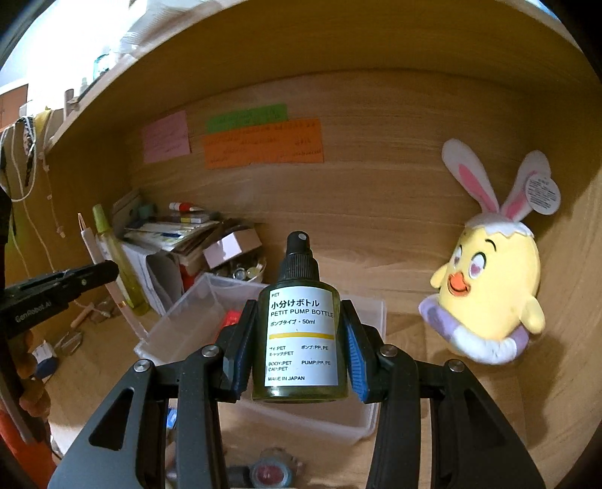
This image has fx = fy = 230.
Taking the yellow bunny plush as the fixed target, in which direction, right or left, must the small green pump bottle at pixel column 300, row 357 travel within the frame?
Answer: right
If the yellow bunny plush were pushed to the small green pump bottle, would it move closer to the viewer or farther from the viewer?
Answer: closer
